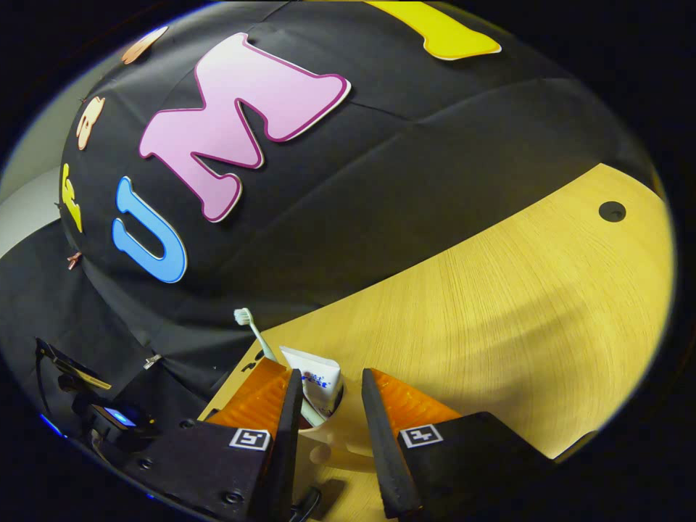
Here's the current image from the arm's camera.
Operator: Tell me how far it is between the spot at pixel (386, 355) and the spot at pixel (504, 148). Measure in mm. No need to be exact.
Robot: 374 millimetres
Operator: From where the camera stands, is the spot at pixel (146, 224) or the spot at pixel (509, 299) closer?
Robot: the spot at pixel (509, 299)
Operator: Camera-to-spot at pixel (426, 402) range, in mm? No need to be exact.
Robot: 90 millimetres
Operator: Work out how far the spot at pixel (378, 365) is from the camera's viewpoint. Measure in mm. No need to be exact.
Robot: 277 millimetres
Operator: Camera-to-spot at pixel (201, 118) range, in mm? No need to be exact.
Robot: 264 millimetres
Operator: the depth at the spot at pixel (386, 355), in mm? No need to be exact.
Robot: 284 millimetres
